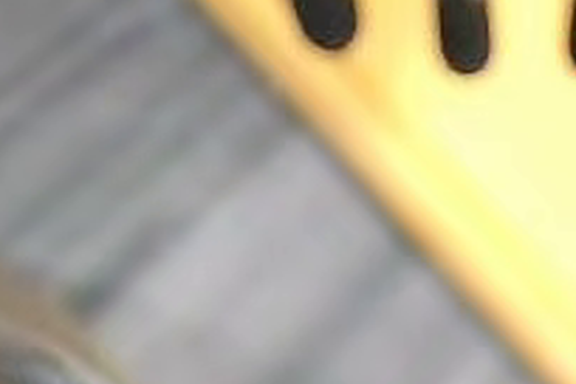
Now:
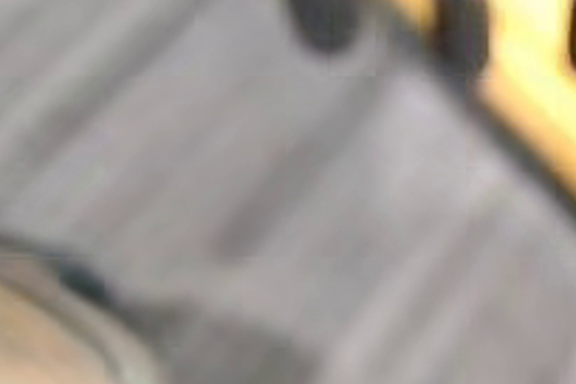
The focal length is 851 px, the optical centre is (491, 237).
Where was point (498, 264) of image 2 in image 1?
out of view
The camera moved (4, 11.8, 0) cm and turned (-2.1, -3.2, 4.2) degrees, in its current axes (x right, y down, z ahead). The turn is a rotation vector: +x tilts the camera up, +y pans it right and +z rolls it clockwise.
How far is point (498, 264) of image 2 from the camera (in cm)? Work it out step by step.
Match in image 1: out of view, so can't triangulate
Depth by eye: about 62.5 cm
